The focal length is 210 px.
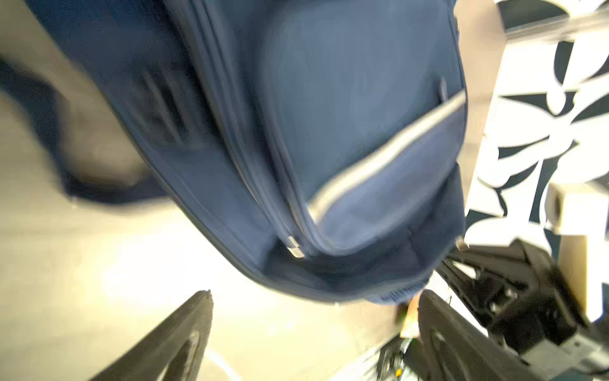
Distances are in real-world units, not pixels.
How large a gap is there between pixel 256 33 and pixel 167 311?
0.188 metres

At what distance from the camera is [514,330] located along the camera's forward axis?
17.4 centimetres

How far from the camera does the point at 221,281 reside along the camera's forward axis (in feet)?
0.607

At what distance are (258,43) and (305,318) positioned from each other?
0.275 metres

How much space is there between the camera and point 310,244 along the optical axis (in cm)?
13.4

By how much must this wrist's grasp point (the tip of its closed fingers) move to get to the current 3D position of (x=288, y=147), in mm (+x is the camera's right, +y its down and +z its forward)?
(-11, -69, 18)

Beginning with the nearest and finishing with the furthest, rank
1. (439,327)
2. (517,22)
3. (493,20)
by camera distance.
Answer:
1. (439,327)
2. (493,20)
3. (517,22)

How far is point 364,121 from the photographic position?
13.7cm

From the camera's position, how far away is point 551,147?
555 mm

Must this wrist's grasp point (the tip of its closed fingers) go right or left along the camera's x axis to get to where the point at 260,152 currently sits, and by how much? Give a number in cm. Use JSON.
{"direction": "left", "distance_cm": 2.6}

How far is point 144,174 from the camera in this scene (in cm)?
13.8

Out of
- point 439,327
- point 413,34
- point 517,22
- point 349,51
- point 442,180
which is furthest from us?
point 517,22

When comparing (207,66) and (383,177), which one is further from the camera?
(383,177)

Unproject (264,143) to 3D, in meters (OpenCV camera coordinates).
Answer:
(-0.024, -0.019, 0.110)

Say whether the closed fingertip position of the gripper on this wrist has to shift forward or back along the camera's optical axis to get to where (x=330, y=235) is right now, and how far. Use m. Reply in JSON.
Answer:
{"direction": "forward", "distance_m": 0.042}

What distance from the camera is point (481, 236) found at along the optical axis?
650 mm

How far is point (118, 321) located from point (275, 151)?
15.4 centimetres

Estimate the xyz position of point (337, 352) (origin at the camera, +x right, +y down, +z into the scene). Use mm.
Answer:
(40, 241, 325)

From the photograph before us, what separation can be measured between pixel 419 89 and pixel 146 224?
21.4 centimetres

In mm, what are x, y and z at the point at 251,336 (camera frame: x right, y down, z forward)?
(-60, 146, 217)

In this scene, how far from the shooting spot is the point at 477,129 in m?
0.578

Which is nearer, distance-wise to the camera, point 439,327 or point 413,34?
point 439,327

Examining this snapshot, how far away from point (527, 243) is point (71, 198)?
1.109 feet

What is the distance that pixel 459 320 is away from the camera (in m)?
0.074

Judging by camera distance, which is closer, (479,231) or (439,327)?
(439,327)

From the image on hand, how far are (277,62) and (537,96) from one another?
81.5 cm

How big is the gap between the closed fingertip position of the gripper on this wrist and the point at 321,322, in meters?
0.229
